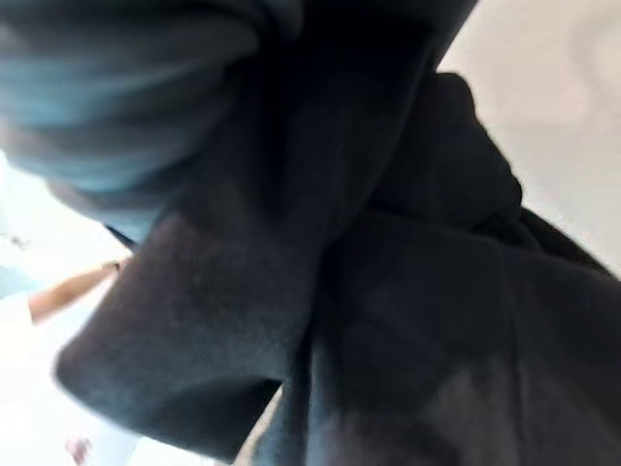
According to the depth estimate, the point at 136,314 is 5.2 centimeters from the camera.
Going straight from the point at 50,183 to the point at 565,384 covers 11.6 centimeters.
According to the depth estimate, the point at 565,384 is 5.8 centimeters from the camera.
